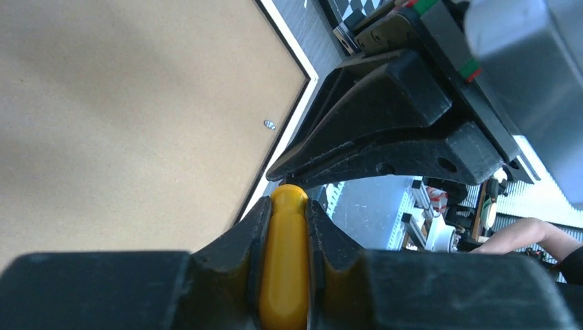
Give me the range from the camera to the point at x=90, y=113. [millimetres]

around 240 mm

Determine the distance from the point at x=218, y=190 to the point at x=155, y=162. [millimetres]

around 84 mm

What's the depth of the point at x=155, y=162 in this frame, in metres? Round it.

around 0.29 m

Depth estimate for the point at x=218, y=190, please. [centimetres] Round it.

around 35 cm

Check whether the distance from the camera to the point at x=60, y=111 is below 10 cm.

no

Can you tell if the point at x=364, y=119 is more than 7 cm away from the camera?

yes

